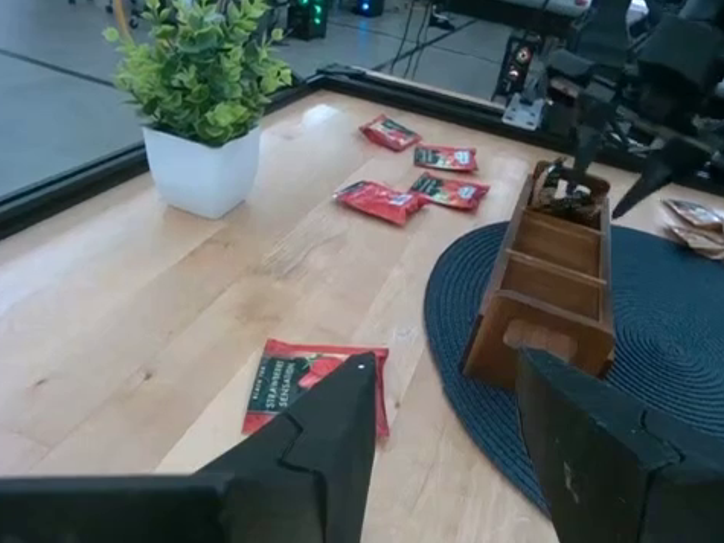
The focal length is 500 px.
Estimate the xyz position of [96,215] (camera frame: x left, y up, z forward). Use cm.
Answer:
(21.0, 4.4, 40.6)

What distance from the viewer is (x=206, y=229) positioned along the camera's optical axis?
0.41 metres

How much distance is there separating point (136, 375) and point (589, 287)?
0.28m

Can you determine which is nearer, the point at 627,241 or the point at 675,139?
the point at 675,139

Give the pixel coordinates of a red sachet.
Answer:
(310, 380)

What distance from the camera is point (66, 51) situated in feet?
10.72

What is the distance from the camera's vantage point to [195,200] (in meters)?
0.41

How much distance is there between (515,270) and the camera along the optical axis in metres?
0.33

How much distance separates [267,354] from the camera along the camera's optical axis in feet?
0.99

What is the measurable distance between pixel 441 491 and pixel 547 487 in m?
0.17

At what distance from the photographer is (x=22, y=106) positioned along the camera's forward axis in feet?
8.36

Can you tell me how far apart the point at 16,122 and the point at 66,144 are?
0.33 m

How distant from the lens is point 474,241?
443mm

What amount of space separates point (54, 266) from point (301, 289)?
0.548ft

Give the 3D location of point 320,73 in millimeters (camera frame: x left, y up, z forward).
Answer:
(62, 304, 769)

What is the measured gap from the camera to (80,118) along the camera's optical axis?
2519mm

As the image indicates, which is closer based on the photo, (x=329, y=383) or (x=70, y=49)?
(x=329, y=383)

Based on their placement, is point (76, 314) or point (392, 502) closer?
point (392, 502)
